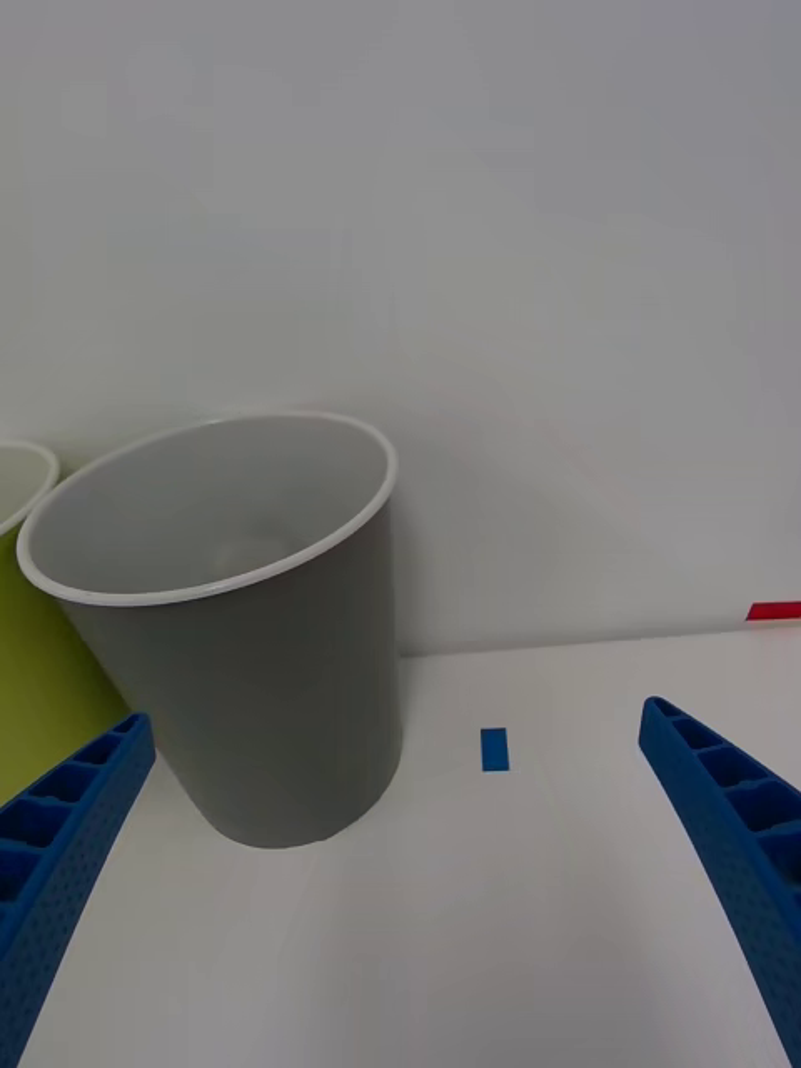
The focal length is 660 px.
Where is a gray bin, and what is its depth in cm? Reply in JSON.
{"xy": [254, 603], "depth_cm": 30.0}
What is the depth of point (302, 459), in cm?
44.3
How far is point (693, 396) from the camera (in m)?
0.435
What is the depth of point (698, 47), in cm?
33.0
